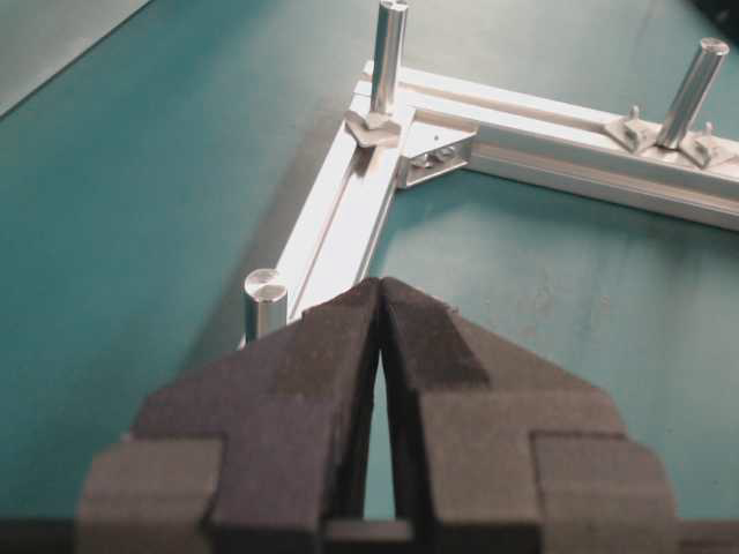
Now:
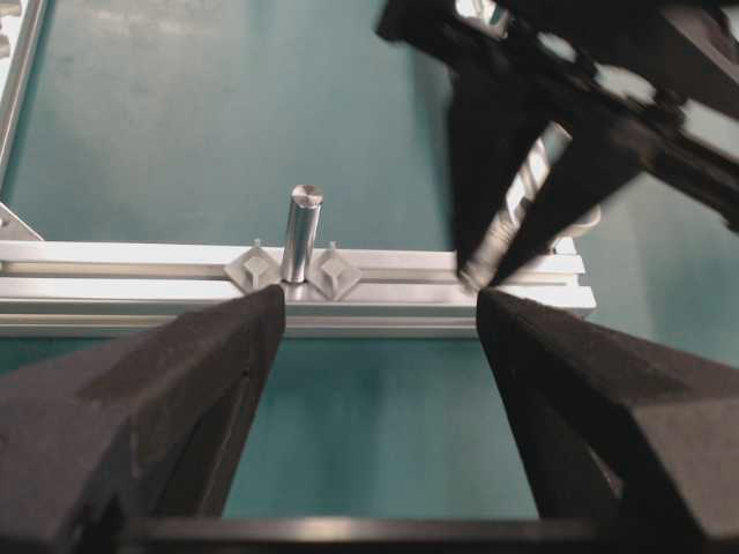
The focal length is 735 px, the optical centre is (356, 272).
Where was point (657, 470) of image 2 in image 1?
on the gripper
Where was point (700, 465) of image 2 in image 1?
on the gripper
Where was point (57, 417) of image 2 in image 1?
on the gripper
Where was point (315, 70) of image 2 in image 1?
out of view
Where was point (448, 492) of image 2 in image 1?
out of view
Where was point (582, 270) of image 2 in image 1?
out of view
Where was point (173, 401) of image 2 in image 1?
on the gripper
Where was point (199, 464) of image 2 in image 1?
on the gripper
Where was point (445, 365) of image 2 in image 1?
out of view
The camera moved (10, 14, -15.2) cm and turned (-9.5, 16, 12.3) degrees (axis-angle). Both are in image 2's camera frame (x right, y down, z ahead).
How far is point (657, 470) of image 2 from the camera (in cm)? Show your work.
Same point in image 1: it moves with the camera, so can't triangulate
Estimated depth ~ 8.7 cm
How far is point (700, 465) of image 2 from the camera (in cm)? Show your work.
Same point in image 1: it moves with the camera, so can't triangulate
Estimated depth ~ 8.7 cm
